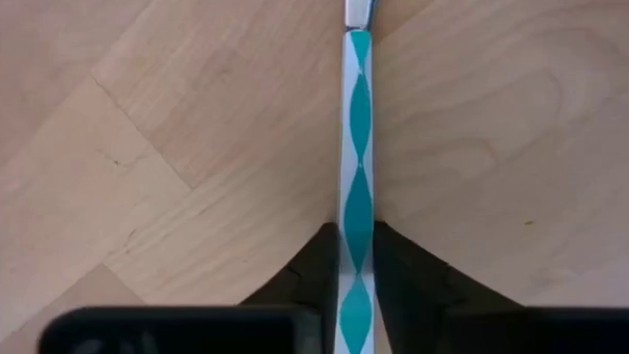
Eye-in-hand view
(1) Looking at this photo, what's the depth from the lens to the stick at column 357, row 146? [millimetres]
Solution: 96
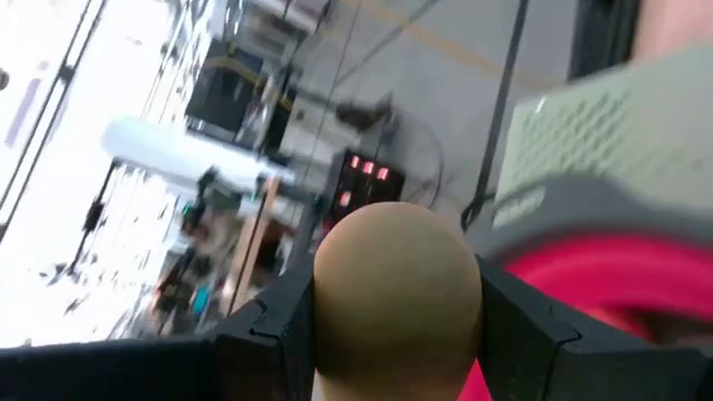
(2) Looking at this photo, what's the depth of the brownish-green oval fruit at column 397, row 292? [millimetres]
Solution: 78
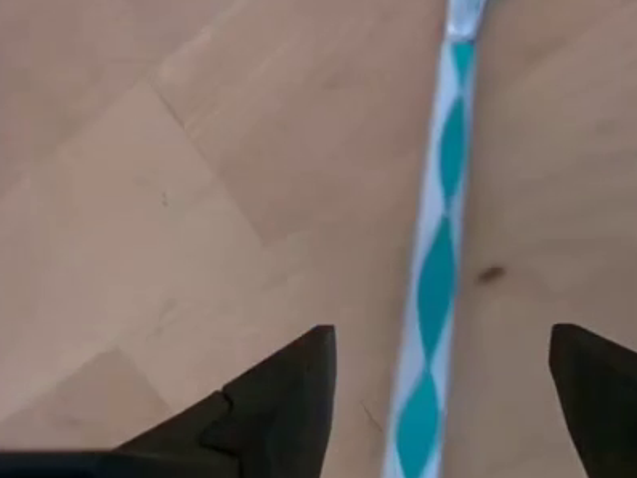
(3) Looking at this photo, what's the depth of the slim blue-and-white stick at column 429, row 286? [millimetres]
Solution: 131
